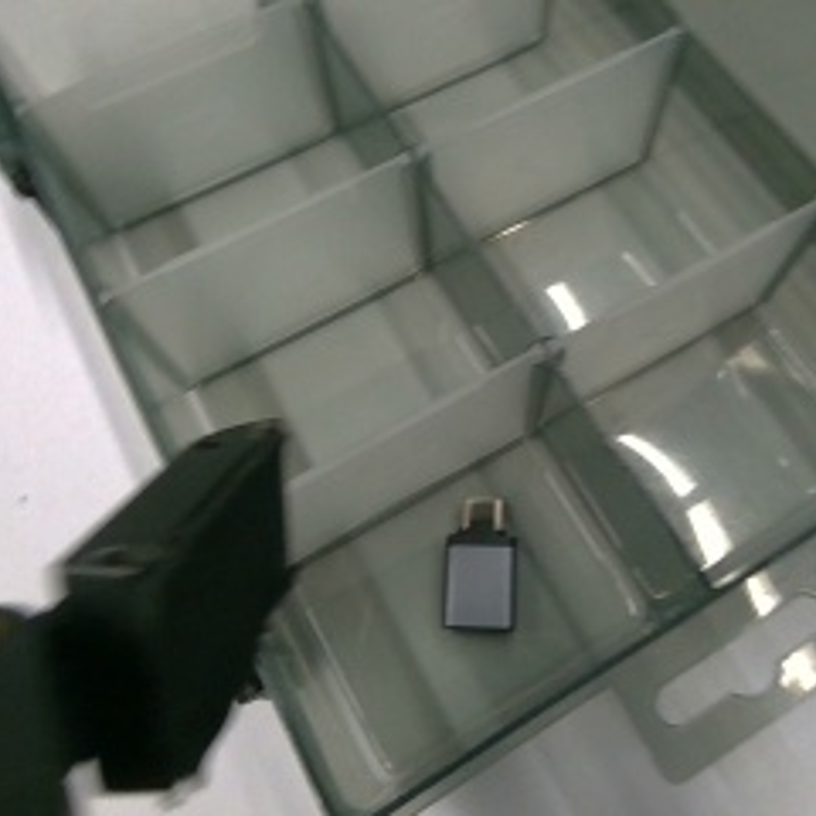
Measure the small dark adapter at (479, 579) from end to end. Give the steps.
Actual span ≈ 2.7 cm
Edges: (479, 498), (479, 630)
Apparent span = 630 − 498 = 132 px
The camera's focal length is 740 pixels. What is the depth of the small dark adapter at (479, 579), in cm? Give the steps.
Distance from the camera = focal length × actual span ÷ apparent span = 740 × 2.7 ÷ 132 = 15.1 cm
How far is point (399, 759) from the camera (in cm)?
14.2
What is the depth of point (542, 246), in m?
0.182
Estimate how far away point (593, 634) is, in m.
0.150
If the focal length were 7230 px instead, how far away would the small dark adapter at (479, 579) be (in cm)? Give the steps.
Distance from the camera = focal length × actual span ÷ apparent span = 7230 × 2.7 ÷ 132 = 147.9 cm
